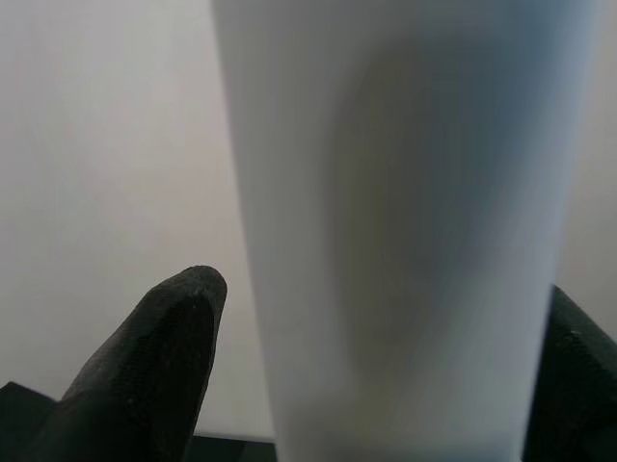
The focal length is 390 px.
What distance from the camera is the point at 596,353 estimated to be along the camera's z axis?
0.071m

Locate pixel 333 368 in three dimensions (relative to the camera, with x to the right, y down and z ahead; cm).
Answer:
(0.4, 2.5, 7.3)

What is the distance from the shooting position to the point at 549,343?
61mm

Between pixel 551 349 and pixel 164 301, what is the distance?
68 mm

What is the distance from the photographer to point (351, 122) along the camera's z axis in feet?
0.296

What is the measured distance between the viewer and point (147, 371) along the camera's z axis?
0.062 meters

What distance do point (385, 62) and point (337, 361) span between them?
0.064m

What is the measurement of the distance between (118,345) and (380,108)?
0.226ft

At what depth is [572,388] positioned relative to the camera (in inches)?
2.46

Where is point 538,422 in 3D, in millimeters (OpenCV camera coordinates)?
(37, 31, 65)

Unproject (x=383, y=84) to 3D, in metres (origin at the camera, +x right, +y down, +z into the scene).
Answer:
(0.016, -0.032, 0.087)

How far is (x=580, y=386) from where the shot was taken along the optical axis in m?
0.063

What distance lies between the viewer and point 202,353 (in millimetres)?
79

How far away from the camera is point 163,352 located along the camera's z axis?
66mm

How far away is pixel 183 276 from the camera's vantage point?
8.9cm
